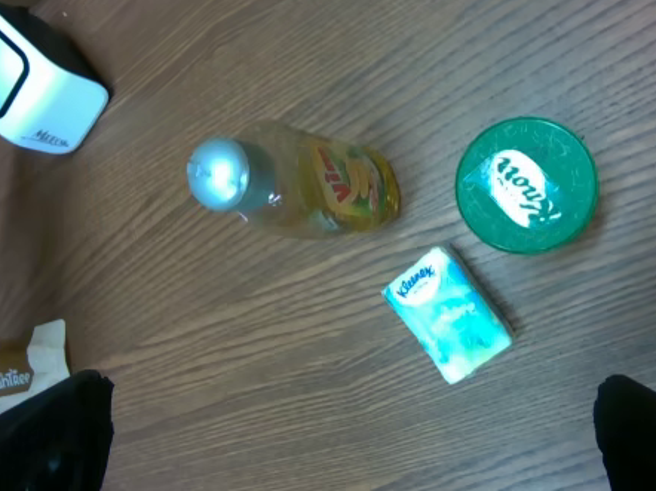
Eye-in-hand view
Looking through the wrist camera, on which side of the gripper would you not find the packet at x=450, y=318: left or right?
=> Left.
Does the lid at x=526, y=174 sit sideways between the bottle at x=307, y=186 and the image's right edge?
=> Yes.
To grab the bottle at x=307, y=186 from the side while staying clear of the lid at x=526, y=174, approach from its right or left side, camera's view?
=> Left.
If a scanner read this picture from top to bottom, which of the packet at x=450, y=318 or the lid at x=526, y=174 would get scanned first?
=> The lid.
